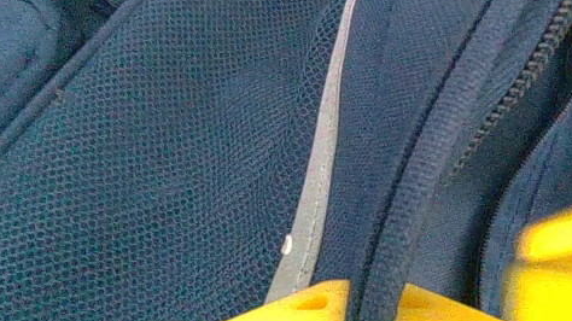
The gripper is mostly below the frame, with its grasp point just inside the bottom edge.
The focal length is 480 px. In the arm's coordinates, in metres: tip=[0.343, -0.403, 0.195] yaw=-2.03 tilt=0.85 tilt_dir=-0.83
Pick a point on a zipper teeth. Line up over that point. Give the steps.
Zipper teeth: pixel (566, 12)
Where the gripper would land: (231, 295)
Gap right in the image ≈ 0.017 m
Gap up in the image ≈ 0.044 m
Image right, in the arm's axes = (cos(yaw), sin(yaw)) = (cos(-2.03), sin(-2.03)) = (-0.443, -0.896)
Image up, in the arm's axes = (-sin(yaw), cos(yaw)) = (0.896, -0.443)
Move = gap right × image right + gap up × image up = 0.017 × (-0.443, -0.896) + 0.044 × (0.896, -0.443) = (0.032, -0.035) m
Goal = tip + move = (0.343, -0.403) + (0.032, -0.035) = (0.375, -0.438) m
Distance to move = √(0.032² + (-0.035)²) = 0.047 m
Lined up to begin with (within 0.02 m)? 0.047 ≥ 0.02, so no
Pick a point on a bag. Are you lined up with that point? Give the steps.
Bag: pixel (459, 117)
Where the gripper would land: (231, 295)
Gap right in the image ≈ -0.001 m
Gap up in the image ≈ 0.025 m
Image right, in the arm's axes = (cos(yaw), sin(yaw)) = (cos(-2.03), sin(-2.03)) = (-0.443, -0.896)
Image up, in the arm's axes = (-sin(yaw), cos(yaw)) = (0.896, -0.443)
Move = gap right × image right + gap up × image up = -0.001 × (-0.443, -0.896) + 0.025 × (0.896, -0.443) = (0.023, -0.010) m
Goal = tip + move = (0.343, -0.403) + (0.023, -0.010) = (0.366, -0.413) m
Distance to move = √(0.023² + (-0.010)²) = 0.025 m
Lined up (within 0.02 m)? 0.025 ≥ 0.02, so no
